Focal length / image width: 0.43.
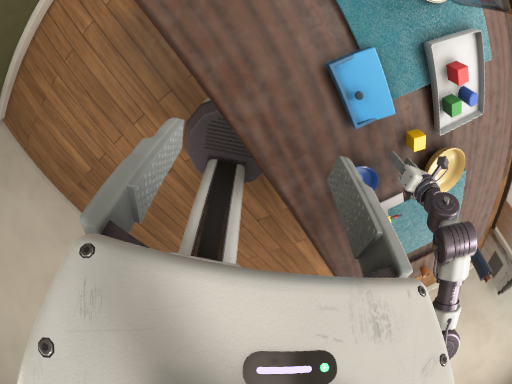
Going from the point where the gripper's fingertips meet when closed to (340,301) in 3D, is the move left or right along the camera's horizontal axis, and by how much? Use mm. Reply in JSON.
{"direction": "right", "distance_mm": 17}

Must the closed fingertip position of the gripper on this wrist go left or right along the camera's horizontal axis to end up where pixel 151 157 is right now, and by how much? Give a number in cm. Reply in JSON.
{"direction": "left", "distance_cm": 5.1}

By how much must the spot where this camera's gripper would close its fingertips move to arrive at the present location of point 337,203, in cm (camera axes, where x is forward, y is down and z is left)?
(-0.9, 3.5, -4.9)

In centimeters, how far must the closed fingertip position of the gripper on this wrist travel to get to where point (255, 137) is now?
40.4

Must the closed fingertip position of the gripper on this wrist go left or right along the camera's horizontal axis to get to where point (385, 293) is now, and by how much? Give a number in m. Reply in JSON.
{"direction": "right", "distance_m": 0.032}

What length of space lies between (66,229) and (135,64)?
1.759 metres

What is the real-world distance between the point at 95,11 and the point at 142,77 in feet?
1.975

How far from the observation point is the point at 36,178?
1458mm

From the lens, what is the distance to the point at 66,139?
1334mm

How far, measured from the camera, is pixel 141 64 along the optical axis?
3.436ft

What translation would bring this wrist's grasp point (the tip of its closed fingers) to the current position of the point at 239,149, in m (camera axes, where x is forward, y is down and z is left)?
(1.002, -0.195, 0.090)

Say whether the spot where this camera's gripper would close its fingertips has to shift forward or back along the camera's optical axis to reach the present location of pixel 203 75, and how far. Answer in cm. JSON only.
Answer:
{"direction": "forward", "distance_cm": 29.2}

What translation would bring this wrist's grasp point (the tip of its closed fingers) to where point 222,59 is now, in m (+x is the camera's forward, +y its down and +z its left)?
(0.269, -0.257, 0.075)

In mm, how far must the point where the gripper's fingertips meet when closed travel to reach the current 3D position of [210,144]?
1035

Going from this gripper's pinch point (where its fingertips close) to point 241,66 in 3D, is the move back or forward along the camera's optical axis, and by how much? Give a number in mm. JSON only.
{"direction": "forward", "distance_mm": 280}

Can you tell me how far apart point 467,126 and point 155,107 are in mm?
1556

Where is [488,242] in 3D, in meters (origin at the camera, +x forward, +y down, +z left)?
(2.031, 0.794, -3.655)

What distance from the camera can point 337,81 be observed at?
40.8 centimetres

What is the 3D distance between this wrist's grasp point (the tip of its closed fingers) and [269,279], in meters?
0.107

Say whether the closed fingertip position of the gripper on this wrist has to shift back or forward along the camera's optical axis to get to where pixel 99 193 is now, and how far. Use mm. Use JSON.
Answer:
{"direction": "back", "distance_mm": 76}
